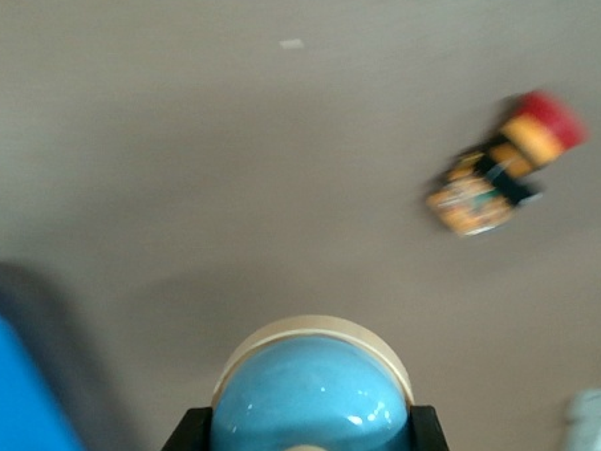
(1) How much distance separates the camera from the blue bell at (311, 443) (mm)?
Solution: ~130 mm.
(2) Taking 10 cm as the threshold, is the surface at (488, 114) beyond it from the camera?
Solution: Yes.
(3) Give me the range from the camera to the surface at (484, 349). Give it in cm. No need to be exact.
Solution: ~31 cm.
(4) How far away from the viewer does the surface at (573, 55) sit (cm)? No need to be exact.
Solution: ~26 cm.
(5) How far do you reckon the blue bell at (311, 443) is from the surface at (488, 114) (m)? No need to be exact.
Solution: ~0.21 m.
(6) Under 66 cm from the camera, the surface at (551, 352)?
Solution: Yes.
